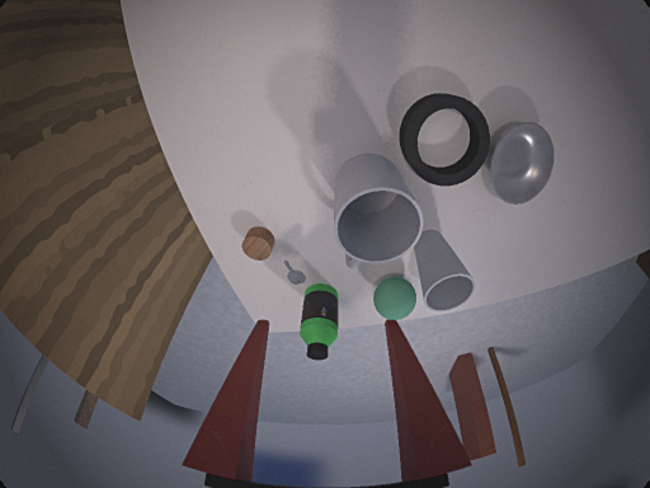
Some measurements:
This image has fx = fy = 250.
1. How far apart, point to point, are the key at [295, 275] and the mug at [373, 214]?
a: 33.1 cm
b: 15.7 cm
b
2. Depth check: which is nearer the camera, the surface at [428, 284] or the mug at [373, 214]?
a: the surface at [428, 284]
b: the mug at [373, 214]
a
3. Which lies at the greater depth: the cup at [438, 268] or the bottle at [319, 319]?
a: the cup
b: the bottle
b
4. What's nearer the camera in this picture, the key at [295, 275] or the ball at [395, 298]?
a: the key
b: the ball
b
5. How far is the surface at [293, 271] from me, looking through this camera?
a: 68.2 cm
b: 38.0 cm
b
